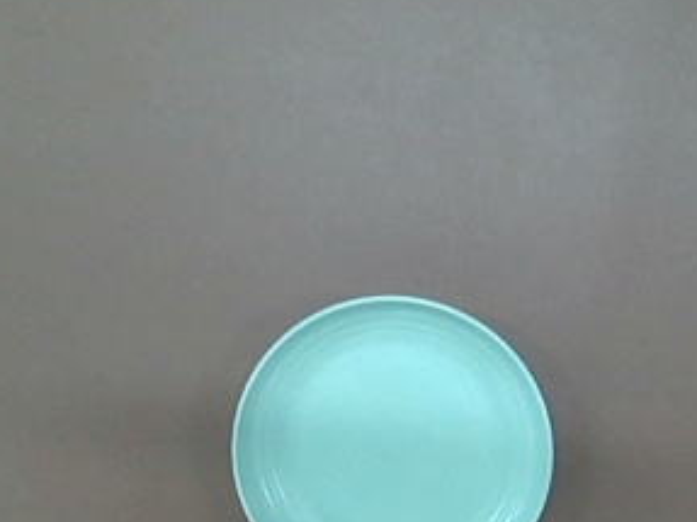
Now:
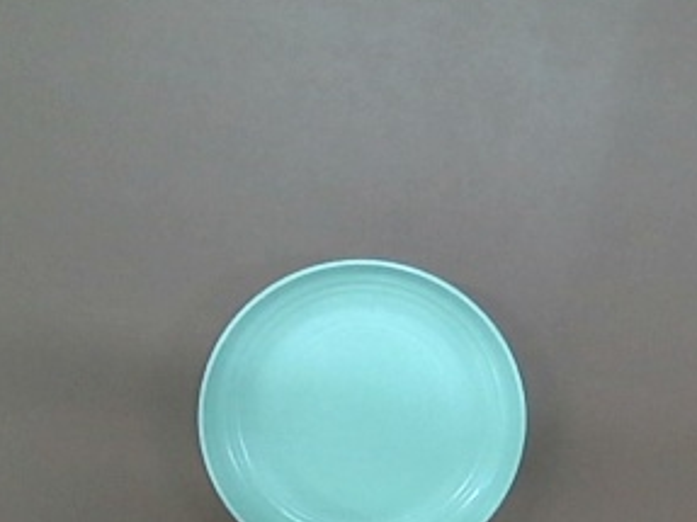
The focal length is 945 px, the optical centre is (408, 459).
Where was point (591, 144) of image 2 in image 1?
[601, 167]
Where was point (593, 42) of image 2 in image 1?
[596, 68]
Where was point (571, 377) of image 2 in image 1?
[598, 399]
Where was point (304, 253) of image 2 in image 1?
[327, 293]
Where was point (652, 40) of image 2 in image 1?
[655, 61]
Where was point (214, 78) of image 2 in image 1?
[232, 133]
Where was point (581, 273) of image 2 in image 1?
[601, 295]
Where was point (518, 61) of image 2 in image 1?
[523, 93]
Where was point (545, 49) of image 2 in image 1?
[548, 79]
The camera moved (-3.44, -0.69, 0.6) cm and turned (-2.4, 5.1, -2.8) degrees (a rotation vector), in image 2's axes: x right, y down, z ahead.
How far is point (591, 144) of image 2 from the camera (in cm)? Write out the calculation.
Same point in image 1: (601, 167)
Lens distortion: small
Corrected for the turn = (601, 167) rotated by (2.4, -5.1, 2.8) degrees = (532, 136)
Shift in x = 532 - 591 = -59 px
Pixels from centre = 532 - 408 = 124 px
Depth = (focal length × move right - pixels from centre × move ahead) / shift = (945 × (-3.44) - 124 × 0.6) / (-59) = (-3250.8 - 74.4) / (-59) = -3325.2 / (-59) = 56.4 cm
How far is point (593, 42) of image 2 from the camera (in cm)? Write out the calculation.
Same point in image 1: (596, 68)
Lens distortion: small
Corrected for the turn = (596, 68) rotated by (2.4, -5.1, 2.8) degrees = (532, 35)
Shift in x = 532 - 593 = -61 px
Pixels from centre = 532 - 408 = 124 px
Depth = (focal length × move right - pixels from centre × move ahead) / shift = (945 × (-3.44) - 124 × 0.6) / (-61) = (-3250.8 - 74.4) / (-61) = -3325.2 / (-61) = 54.5 cm
